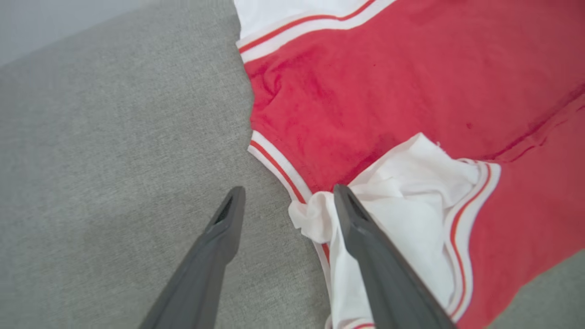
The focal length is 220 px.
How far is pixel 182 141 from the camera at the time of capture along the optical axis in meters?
0.179

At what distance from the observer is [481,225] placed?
0.518 feet

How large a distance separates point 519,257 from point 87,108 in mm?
363

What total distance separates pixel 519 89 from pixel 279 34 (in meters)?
0.222

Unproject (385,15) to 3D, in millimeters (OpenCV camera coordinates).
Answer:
(84, -127, 199)

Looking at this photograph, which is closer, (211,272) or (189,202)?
(211,272)

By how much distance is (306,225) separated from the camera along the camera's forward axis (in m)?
0.137

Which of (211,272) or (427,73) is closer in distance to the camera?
(211,272)

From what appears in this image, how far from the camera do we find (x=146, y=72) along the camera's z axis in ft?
0.632

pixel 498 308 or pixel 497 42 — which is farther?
pixel 497 42

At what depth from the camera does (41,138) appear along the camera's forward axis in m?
0.177

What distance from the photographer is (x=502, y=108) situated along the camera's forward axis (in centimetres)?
19.0

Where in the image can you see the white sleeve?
(412, 191)

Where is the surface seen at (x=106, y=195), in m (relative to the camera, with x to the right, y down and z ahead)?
(-0.144, 0.030, 0.171)

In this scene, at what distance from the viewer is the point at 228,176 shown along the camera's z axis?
17.2cm

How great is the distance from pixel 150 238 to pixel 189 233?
0.030 metres

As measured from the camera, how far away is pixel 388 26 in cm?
19.8

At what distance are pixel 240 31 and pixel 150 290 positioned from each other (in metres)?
0.219
